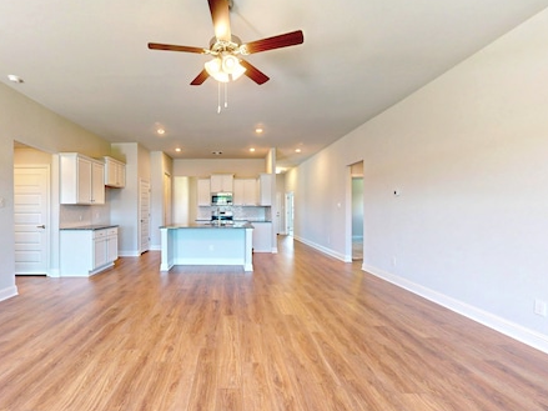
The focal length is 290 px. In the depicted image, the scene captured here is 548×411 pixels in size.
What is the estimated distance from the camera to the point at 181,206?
942 cm

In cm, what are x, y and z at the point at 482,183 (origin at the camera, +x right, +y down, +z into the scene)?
(209, -23, 342)

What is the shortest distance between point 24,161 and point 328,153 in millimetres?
6644

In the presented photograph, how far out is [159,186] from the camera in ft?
25.4

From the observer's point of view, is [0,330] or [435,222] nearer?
[0,330]

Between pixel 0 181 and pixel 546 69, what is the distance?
5.76 metres

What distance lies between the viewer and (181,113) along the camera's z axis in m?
4.65

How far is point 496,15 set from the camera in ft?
9.18

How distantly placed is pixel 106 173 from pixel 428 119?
579 cm

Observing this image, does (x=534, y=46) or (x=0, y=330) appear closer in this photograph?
(x=0, y=330)

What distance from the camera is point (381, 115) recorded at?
5.27m

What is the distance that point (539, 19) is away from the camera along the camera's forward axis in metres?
2.84

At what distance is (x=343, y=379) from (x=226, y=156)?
7.53 meters

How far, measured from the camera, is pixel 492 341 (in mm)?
2932

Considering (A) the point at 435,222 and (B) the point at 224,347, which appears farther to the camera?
(A) the point at 435,222

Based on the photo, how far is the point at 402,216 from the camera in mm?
4750

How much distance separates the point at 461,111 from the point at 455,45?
2.45 feet

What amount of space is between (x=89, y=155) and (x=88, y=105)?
176 cm

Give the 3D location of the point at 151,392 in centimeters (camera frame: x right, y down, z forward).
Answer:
(-81, 122, 175)

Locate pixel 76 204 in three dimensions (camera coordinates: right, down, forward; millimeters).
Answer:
(-3655, -27, 4756)

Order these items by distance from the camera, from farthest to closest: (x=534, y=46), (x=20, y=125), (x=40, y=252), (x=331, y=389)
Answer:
(x=40, y=252) → (x=20, y=125) → (x=534, y=46) → (x=331, y=389)

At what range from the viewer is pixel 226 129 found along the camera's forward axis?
5768 mm

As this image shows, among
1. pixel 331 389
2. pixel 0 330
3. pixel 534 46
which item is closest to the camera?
pixel 331 389
